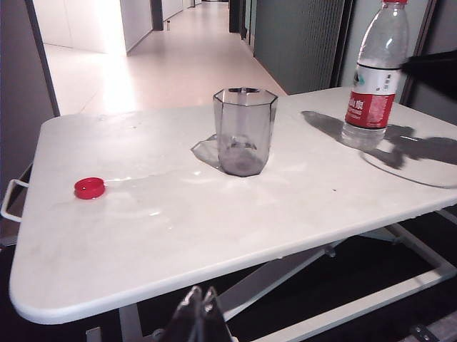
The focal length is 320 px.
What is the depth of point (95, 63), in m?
4.292
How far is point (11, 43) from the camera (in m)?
1.877
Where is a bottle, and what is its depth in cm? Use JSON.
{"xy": [384, 43], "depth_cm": 45.3}
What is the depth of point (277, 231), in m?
0.345
